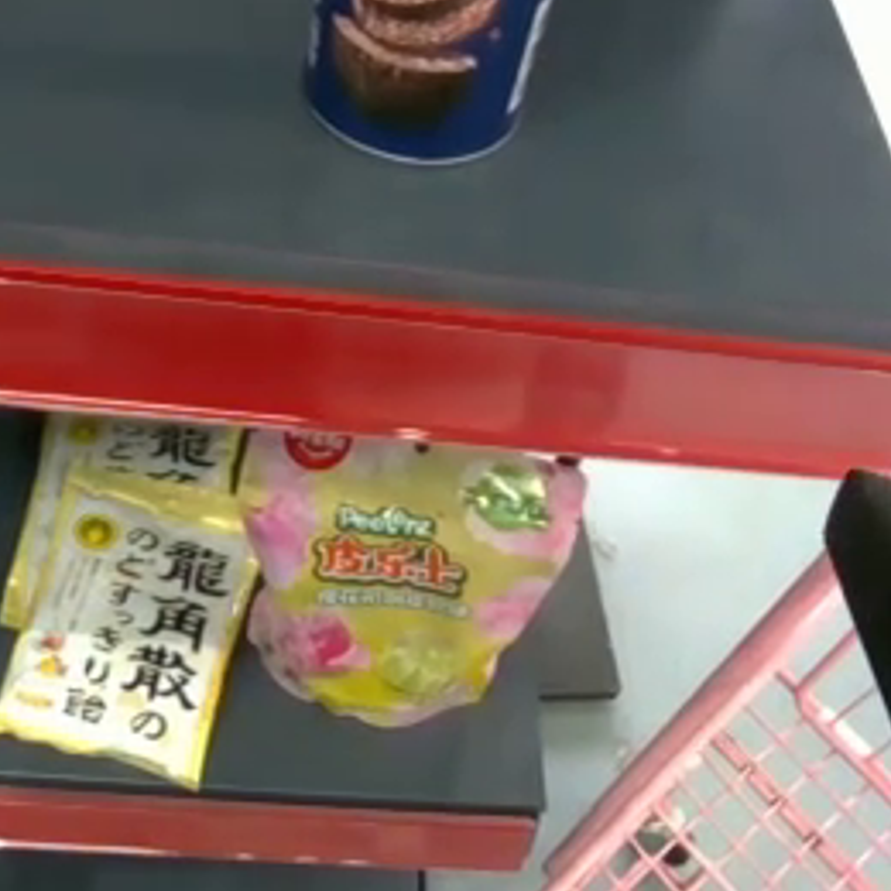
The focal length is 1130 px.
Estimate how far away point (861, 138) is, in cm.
35.2
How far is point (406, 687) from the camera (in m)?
0.647
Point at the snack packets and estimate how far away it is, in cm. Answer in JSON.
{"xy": [128, 601], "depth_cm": 67.7}
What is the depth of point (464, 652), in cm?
62.7
